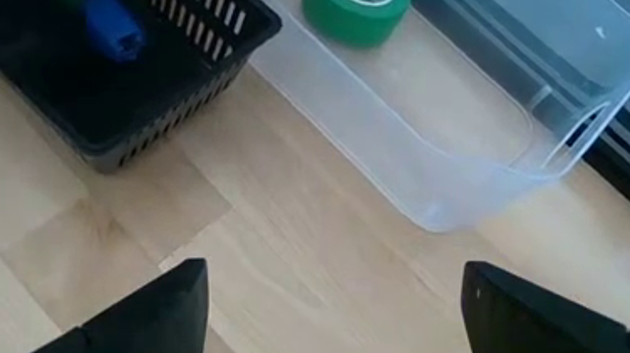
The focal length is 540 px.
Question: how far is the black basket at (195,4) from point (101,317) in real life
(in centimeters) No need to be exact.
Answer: Just about 23 cm.

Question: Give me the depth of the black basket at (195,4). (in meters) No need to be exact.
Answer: Its depth is about 0.28 m.

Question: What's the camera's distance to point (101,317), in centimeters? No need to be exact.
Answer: 8 cm from the camera.

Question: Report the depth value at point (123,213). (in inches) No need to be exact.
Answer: It's roughly 10 in from the lens.

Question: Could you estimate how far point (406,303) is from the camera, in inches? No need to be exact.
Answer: Depth: 11 in.

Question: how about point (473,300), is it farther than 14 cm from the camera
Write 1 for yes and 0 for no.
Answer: 0

